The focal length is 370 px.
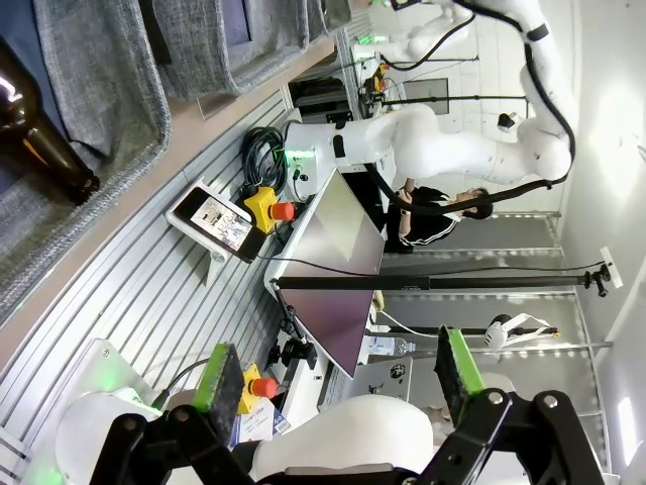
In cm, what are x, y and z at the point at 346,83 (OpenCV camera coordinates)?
(12.7, -90.5, 186.9)

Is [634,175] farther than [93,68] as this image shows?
Yes

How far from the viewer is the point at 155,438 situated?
0.299 ft

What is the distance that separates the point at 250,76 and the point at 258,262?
1.733 ft

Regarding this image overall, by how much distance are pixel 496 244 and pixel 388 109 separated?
7.543ft

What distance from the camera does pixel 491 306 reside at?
337.2cm

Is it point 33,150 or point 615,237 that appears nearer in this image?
point 33,150

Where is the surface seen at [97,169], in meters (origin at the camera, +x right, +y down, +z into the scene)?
(-0.183, -0.064, 0.252)

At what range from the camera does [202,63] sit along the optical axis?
0.283 m

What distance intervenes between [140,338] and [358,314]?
68.4 centimetres

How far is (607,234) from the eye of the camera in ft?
8.469

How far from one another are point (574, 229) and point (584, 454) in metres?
4.279

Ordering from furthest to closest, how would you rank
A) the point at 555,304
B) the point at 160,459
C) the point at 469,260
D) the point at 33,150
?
the point at 469,260, the point at 555,304, the point at 33,150, the point at 160,459

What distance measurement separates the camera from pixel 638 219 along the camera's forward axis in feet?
6.583

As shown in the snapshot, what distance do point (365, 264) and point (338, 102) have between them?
1.480 meters

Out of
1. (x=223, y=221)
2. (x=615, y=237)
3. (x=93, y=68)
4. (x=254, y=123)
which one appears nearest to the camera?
(x=93, y=68)

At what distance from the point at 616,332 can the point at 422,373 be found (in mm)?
1794

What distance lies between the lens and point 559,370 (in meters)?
2.623

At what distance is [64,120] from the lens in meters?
0.219

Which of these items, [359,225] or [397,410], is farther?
[359,225]

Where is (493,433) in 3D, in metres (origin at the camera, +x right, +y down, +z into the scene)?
(0.044, 0.049, 0.080)

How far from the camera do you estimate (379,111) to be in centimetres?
226.8

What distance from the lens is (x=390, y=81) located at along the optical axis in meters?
2.558
